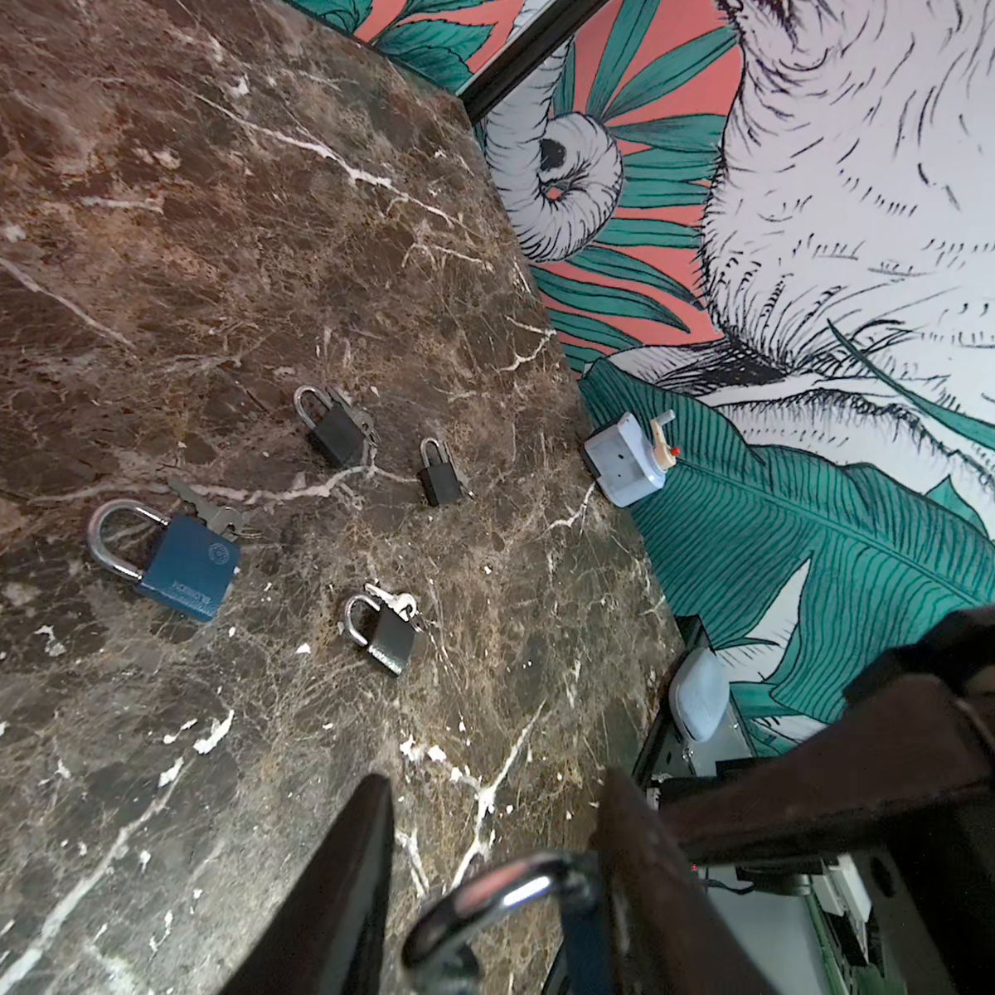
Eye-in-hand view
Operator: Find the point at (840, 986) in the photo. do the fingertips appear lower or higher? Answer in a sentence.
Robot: The fingertips are higher in the photo.
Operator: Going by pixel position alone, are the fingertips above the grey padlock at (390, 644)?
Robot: No.
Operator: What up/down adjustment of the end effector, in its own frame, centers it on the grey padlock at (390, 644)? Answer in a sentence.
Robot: The up/down move of the end effector in its own frame that lines it up with the grey padlock at (390, 644) is 144 mm down.
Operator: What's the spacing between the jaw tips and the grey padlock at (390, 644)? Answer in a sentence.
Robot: The distance separating the grey padlock at (390, 644) from the fingertips is 250 mm.
